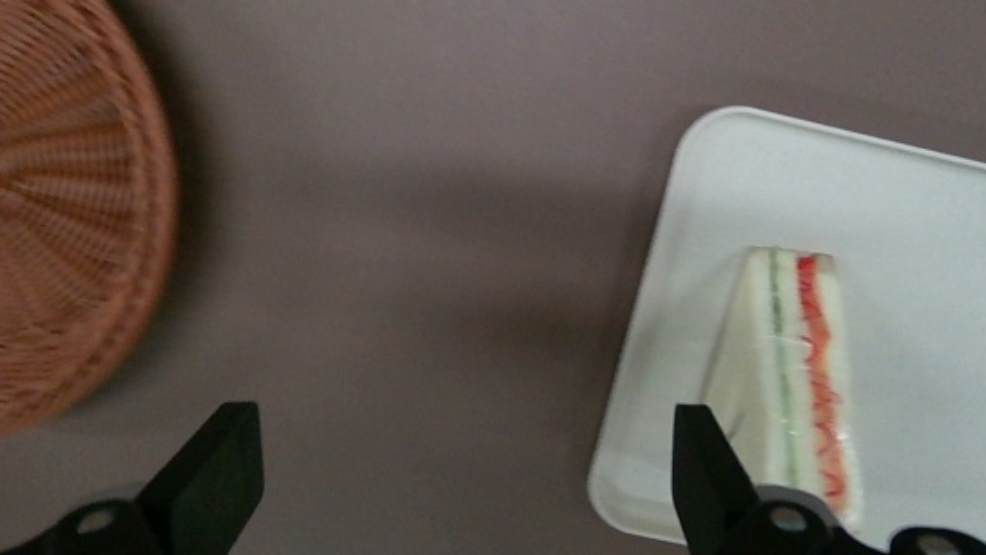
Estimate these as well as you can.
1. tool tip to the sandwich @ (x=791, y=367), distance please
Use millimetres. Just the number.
234
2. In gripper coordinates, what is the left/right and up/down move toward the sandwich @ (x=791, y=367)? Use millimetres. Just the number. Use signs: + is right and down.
+144, +66
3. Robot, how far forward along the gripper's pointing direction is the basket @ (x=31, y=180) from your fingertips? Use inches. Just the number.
9.3
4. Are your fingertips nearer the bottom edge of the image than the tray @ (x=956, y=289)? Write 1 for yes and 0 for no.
1
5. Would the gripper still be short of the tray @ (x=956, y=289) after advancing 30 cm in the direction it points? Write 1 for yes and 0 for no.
0
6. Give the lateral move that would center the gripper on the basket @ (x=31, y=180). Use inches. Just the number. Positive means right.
-10.4
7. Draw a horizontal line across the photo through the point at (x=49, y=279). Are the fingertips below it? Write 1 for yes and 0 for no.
1
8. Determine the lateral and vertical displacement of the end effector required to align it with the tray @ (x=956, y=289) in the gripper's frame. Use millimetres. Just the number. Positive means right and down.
+264, +47
